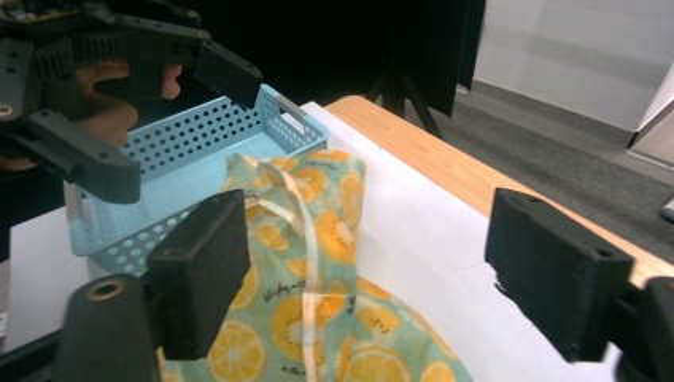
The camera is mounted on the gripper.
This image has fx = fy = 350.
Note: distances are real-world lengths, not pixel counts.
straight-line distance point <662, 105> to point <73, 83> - 181.9cm.
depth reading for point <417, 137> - 56.9cm.
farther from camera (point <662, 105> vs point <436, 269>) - Point <662, 105>.
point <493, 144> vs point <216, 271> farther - Point <493, 144>.
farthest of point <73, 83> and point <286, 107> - Point <286, 107>.
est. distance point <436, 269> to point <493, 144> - 130.0cm.
